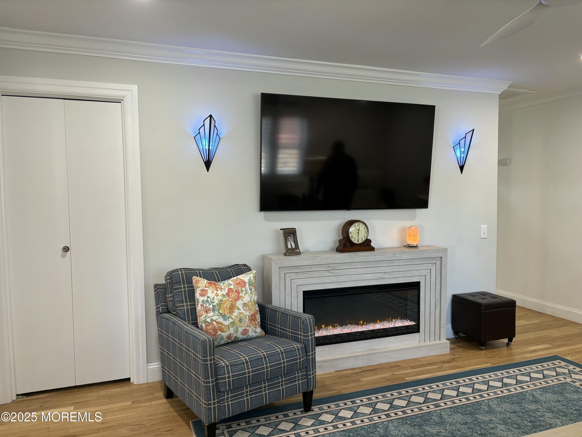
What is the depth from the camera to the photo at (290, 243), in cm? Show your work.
Opposite edges: (288, 228), (292, 255)
True span parallel to the image plane ≈ 22.0 cm
Span in the image = sqrt((292 - 288)^2 + (255 - 228)^2) = 27 px
Focal length ≈ 440 px
Depth = focal length * true span / span in the image = 440 * 22.0 / 27 = 358.5 cm
